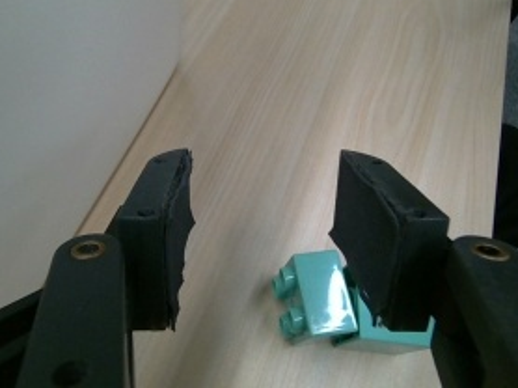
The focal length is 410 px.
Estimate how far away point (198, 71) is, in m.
0.247
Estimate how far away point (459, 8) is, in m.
0.301
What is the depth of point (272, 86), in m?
0.246
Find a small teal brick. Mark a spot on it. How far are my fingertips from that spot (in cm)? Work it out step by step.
Where the fingertips would meet: at (265, 191), depth ≈ 11.4 cm
Small teal brick: at (308, 284), depth ≈ 15.7 cm
Ahead = object depth - fingertip depth = 15.7 - 11.4 = 4.3 cm
Right of the fingertips ≈ 2.1 cm
Down from the fingertips ≈ 3.9 cm
Distance = sqrt(ahead^2 + right^2 + down^2) = sqrt(4.3^2 + 2.1^2 + 3.9^2) = 6.2 cm
